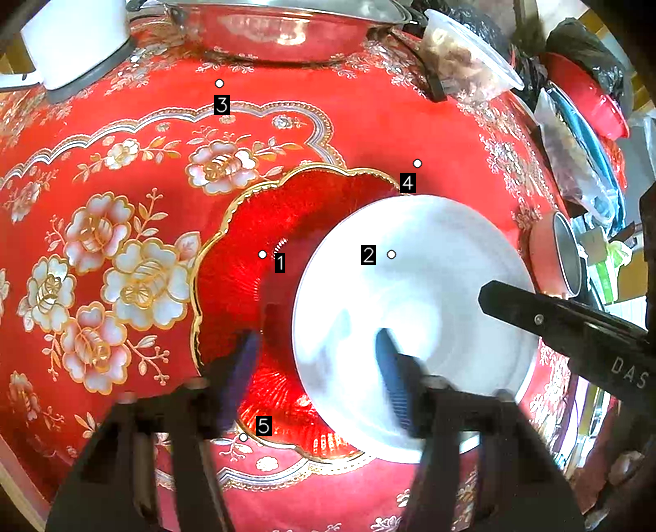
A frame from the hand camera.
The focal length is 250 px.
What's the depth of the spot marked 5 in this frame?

Approx. 117 mm.

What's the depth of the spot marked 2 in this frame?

Approx. 130 mm.

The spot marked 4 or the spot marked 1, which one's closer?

The spot marked 1.

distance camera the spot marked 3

Approx. 163 mm.

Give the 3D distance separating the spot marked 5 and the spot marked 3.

Approx. 264 mm.

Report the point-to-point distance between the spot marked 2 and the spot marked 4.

Approx. 112 mm.

